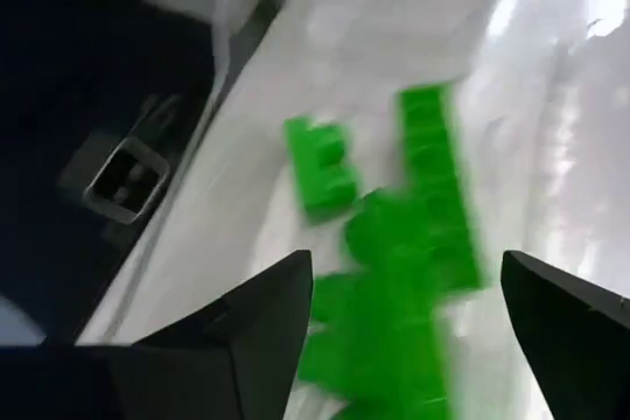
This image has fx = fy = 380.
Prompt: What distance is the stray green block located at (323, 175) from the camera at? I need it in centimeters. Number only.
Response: 22.9

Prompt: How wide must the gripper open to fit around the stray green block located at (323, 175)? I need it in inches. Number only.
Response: 1.2

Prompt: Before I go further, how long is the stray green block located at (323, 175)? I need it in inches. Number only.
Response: 2.2

